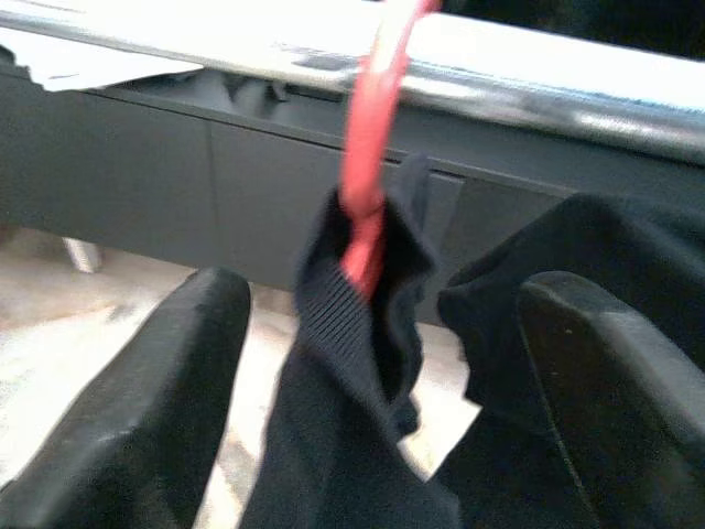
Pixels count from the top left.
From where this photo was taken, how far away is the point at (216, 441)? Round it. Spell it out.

eight centimetres

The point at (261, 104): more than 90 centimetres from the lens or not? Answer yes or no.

no

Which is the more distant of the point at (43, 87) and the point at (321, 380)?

the point at (43, 87)

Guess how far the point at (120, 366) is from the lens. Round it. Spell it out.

six centimetres

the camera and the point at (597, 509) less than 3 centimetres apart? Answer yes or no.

no

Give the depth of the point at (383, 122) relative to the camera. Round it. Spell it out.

nine centimetres

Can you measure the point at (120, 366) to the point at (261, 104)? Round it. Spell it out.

fifty-six centimetres

